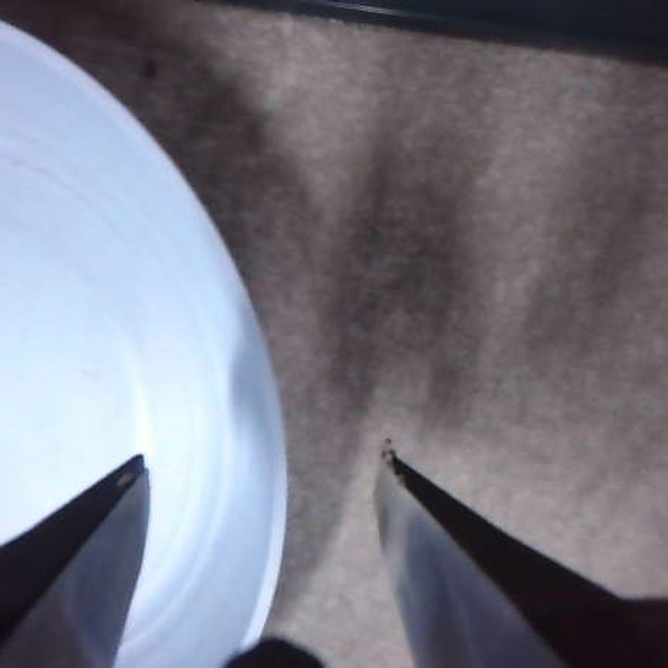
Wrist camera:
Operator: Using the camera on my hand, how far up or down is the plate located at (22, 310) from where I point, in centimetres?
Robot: up: 1.8
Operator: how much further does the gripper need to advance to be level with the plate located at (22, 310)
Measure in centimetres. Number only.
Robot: 6.0
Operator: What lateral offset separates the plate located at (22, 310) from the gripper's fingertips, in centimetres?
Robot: left: 6.4
